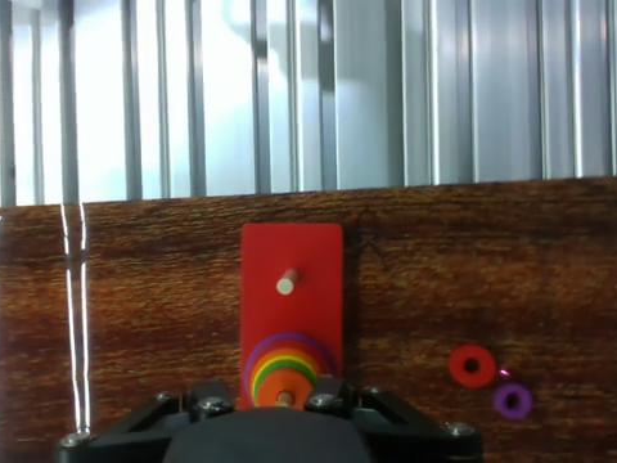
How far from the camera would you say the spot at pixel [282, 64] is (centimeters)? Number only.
35.1
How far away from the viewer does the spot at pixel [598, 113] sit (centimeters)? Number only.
34.4
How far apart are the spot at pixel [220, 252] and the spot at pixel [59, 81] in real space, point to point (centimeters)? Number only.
14.7
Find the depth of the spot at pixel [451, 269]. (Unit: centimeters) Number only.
34.5
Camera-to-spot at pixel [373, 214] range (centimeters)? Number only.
34.7
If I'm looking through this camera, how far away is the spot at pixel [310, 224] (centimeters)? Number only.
33.9
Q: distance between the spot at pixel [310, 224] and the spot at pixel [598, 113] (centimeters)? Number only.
17.7
